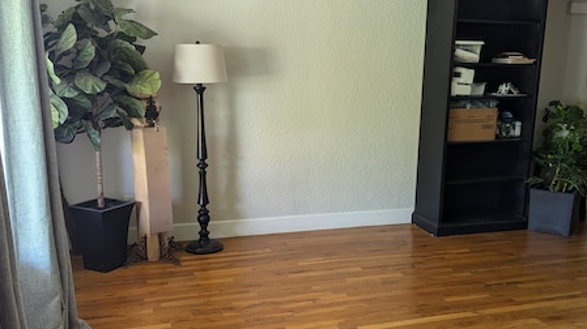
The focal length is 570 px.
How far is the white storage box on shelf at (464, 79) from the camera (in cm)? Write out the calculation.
Endpoints: (462, 66), (462, 95)
Real size ≈ 23.0 cm
Size in pixels = 95 − 66 = 29 px
Distance from the camera = focal length × real size / size in pixels = 570 × 23.0 / 29 = 452.1 cm
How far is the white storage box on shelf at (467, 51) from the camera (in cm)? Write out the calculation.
Endpoints: (454, 44), (484, 44)
Real size ≈ 24.4 cm
Size in pixels = 484 − 454 = 30 px
Distance from the camera = focal length × real size / size in pixels = 570 × 24.4 / 30 = 463.6 cm
